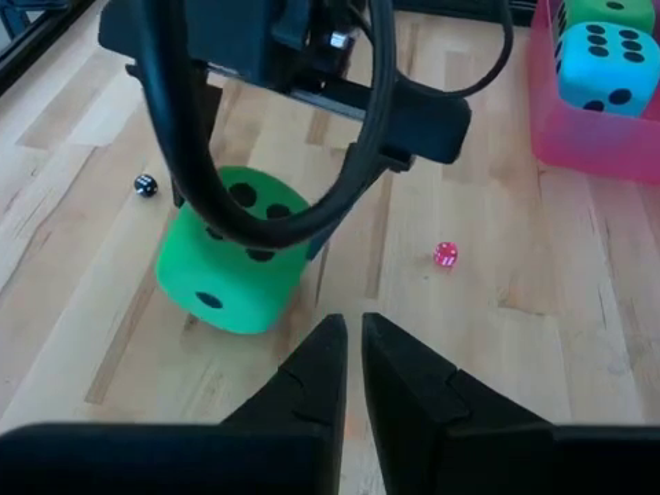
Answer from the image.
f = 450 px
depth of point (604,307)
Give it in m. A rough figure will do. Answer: 0.34 meters
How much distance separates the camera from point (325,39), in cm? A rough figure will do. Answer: 18 centimeters
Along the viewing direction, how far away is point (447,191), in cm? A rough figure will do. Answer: 40 centimeters
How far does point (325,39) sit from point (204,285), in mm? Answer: 142 millimeters
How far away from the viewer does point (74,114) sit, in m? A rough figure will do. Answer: 0.43 meters
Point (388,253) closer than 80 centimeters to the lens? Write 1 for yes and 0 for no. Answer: 1
